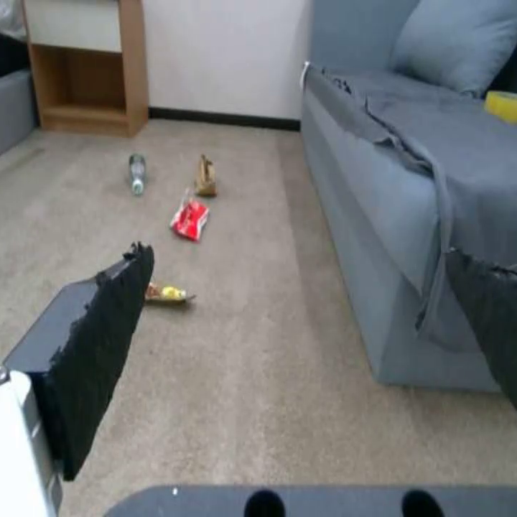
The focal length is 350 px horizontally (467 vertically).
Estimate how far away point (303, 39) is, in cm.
178.6
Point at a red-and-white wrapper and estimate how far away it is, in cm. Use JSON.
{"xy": [189, 218], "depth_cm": 102.3}
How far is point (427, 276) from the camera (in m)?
0.497
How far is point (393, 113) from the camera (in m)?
0.761
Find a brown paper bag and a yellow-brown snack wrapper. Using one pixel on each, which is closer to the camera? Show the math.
Brown paper bag: at (205, 177), depth ≈ 121.6 cm
Yellow-brown snack wrapper: at (166, 292), depth ≈ 76.1 cm
Depths: 76.1 < 121.6
Answer: yellow-brown snack wrapper
